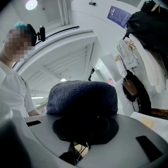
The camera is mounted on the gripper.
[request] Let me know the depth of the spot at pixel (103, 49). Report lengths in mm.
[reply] 1144 millimeters.
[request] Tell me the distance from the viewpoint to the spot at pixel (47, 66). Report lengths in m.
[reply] 1.575 meters.
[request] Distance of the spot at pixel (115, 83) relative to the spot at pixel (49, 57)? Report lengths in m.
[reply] 1.702 meters.
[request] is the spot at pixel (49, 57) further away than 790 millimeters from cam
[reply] Yep.
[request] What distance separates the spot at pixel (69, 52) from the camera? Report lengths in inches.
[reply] 60.9 inches.
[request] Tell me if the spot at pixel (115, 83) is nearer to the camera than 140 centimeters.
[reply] Yep.
